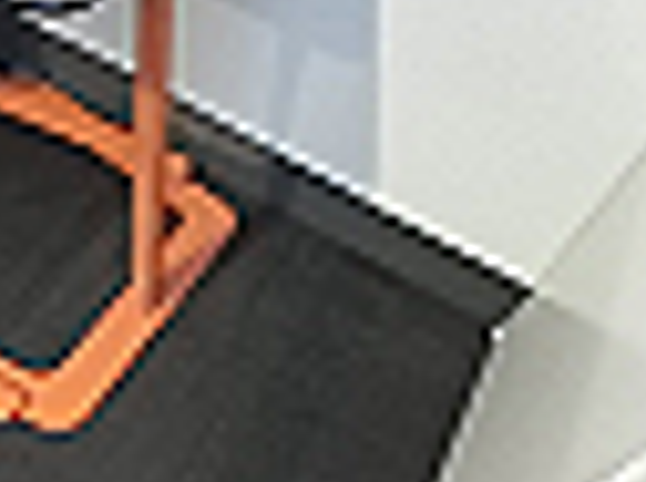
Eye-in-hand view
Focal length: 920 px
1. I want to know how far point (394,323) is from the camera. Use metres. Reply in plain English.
Roughly 1.26 m from the viewpoint.
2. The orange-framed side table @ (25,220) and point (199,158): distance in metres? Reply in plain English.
About 0.27 m.
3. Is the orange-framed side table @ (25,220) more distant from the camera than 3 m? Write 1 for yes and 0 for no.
0
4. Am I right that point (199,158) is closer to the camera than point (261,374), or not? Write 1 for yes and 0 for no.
0
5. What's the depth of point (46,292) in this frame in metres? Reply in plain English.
About 1.16 m from the camera.
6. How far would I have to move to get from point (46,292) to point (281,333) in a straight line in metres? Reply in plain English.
0.31 m
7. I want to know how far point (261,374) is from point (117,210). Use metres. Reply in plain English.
Estimated: 0.32 m.
